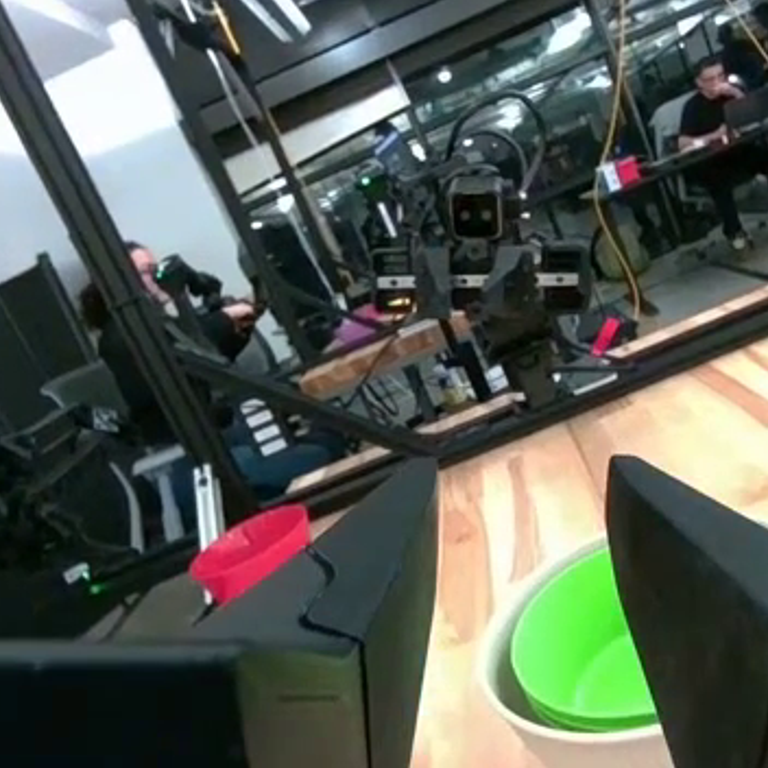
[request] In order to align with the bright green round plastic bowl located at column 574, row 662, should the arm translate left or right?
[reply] Right
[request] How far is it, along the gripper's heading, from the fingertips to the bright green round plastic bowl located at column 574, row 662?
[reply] About 0.172 metres
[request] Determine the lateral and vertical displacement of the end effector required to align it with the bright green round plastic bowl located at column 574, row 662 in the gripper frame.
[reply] 0.040 metres right / 0.189 metres down
